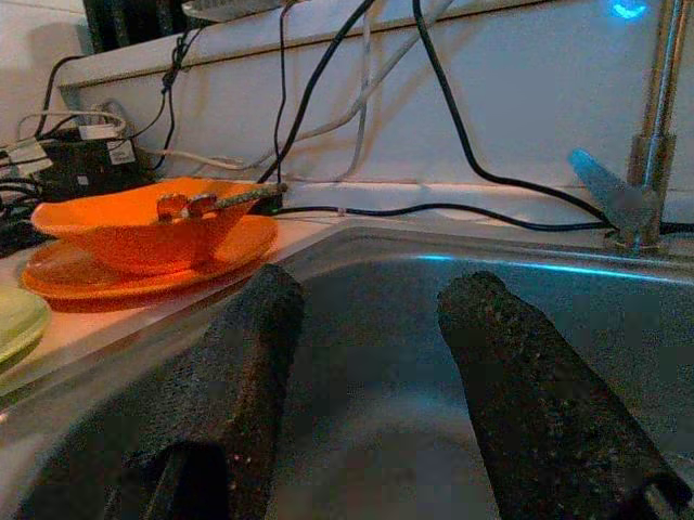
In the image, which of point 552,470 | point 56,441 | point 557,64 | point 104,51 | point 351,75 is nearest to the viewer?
point 552,470

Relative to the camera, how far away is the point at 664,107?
0.978ft

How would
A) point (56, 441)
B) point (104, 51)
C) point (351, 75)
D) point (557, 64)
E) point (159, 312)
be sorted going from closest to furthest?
point (56, 441), point (159, 312), point (557, 64), point (351, 75), point (104, 51)

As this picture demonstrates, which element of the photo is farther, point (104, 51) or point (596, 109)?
point (104, 51)

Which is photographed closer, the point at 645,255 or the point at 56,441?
the point at 56,441

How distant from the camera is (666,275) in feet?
0.972

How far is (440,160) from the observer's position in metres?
0.446

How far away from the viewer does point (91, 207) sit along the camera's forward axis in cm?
41.5

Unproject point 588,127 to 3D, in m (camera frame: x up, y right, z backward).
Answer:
(0.105, 0.202, -0.361)

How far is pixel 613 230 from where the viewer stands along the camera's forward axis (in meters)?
0.351

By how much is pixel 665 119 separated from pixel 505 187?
135 mm

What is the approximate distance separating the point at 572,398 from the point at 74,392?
0.799 feet

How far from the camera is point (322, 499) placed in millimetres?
341

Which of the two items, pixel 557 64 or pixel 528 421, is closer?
pixel 528 421

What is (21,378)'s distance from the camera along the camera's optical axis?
0.236 meters

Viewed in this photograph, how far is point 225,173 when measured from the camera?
61.4 cm

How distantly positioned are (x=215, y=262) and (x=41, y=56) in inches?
24.99

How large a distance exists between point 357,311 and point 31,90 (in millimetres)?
717

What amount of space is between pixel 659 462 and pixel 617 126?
1.207 feet

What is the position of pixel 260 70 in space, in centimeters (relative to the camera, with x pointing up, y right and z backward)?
(21.8, -10.1, -52.3)

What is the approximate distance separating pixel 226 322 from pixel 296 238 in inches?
14.47

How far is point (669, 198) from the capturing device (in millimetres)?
351

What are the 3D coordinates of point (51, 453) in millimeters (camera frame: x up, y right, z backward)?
(-89, -131, -194)
